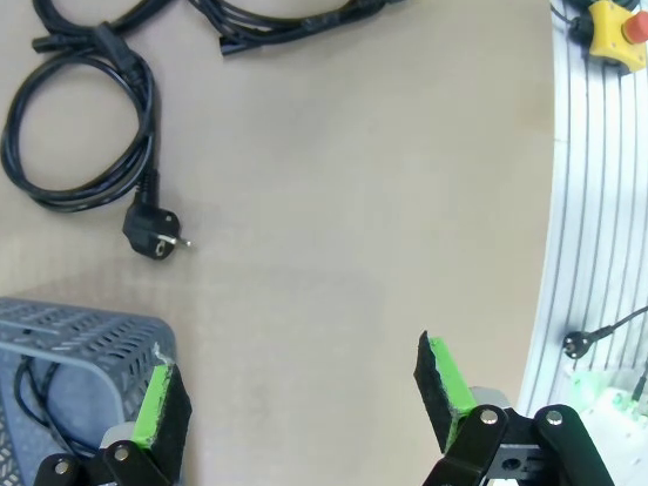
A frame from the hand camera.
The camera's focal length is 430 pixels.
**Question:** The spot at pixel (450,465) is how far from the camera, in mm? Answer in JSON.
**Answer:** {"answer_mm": 78}

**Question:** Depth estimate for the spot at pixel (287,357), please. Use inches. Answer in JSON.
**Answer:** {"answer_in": 13.0}

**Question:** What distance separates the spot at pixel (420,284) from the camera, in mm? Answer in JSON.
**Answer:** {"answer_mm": 326}

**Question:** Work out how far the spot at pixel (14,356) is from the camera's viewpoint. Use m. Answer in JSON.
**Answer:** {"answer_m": 0.322}

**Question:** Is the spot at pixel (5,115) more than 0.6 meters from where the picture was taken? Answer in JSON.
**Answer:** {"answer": false}

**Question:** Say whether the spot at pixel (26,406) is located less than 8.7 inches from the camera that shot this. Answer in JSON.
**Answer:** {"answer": false}

